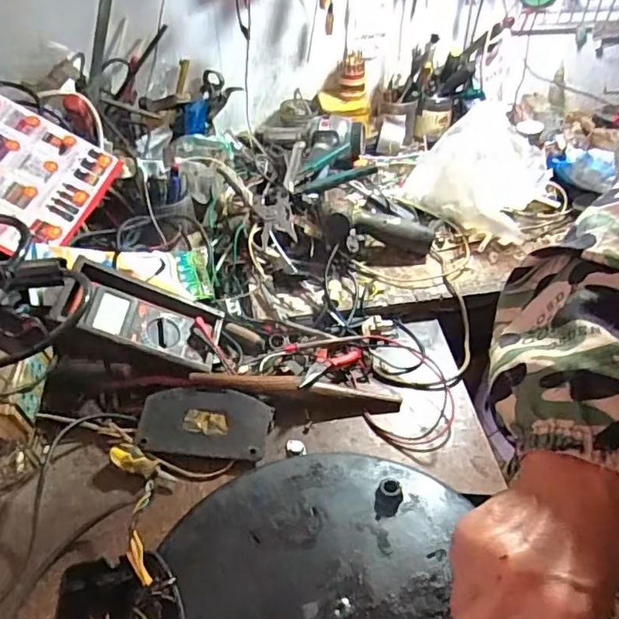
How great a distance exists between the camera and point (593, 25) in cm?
117.2

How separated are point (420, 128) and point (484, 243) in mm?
374

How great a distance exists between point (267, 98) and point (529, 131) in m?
0.535

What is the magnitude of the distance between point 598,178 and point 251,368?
689 millimetres

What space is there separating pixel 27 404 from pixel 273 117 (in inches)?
32.38

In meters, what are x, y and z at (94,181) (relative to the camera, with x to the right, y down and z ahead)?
(-0.307, -0.182, 0.827)

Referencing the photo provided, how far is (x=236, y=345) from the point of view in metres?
0.803

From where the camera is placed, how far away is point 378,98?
3.929 feet

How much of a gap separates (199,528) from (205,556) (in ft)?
0.102

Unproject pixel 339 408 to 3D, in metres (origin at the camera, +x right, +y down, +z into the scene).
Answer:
(0.040, 0.132, 0.721)

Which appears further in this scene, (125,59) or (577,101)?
(577,101)

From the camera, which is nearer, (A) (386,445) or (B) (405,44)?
(A) (386,445)

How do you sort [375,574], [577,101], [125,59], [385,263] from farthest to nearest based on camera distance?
[577,101]
[125,59]
[385,263]
[375,574]

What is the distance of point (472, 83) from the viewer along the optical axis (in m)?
1.131

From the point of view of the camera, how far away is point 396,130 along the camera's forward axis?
1.159 meters

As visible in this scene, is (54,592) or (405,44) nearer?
(54,592)

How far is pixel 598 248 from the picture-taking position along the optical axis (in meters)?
0.372

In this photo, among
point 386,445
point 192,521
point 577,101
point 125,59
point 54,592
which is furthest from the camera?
point 577,101

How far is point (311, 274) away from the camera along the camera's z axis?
85.3 cm

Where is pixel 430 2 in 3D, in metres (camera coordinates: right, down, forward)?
(0.235, -0.587, 1.097)

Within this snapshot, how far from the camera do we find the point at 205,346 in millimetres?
750

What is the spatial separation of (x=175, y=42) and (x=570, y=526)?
3.527 ft

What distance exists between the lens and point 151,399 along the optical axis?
2.308ft
